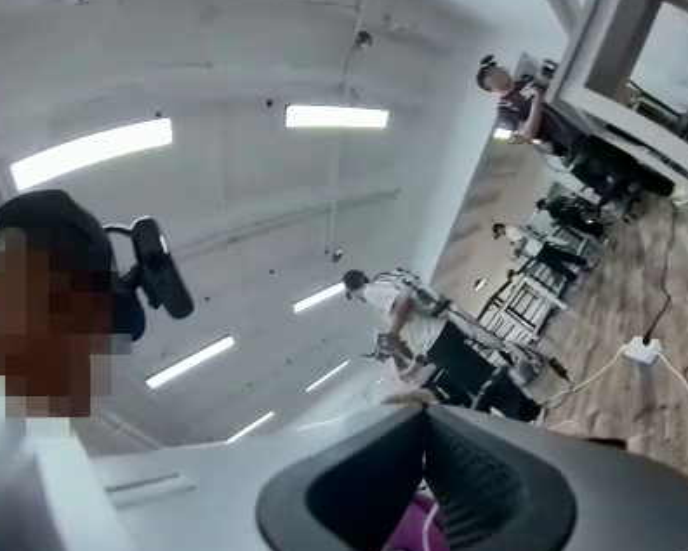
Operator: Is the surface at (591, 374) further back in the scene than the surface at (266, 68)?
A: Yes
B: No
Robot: B
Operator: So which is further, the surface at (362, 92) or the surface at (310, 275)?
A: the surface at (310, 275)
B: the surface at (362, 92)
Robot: A
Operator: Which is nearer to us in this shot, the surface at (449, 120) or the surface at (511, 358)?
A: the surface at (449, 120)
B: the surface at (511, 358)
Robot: B
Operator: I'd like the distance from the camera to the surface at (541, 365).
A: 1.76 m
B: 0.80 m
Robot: A
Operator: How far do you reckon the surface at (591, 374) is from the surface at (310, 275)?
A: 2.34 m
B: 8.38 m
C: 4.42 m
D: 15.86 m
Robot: C
